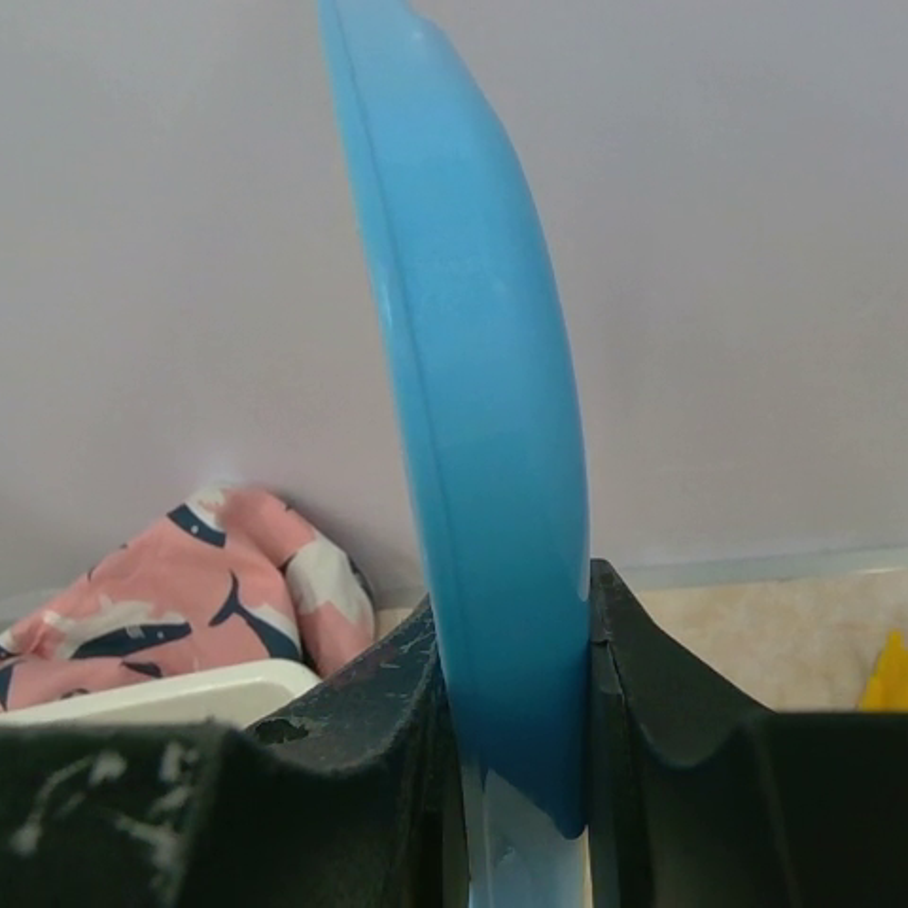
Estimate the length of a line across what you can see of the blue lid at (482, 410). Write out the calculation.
Real size ≈ 1.9 cm
Opposite edges: (402, 426), (573, 394)
Size in the image = sqrt((573 - 402)^2 + (426 - 394)^2) = 174 px
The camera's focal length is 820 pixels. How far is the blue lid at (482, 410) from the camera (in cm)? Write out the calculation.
Depth = focal length * real size / size in the image = 820 * 1.9 / 174 = 9.0 cm
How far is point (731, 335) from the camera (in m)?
0.496
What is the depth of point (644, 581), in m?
0.634
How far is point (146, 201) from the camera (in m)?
0.462
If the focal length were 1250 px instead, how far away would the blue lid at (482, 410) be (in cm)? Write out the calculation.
Depth = focal length * real size / size in the image = 1250 * 1.9 / 174 = 13.6 cm
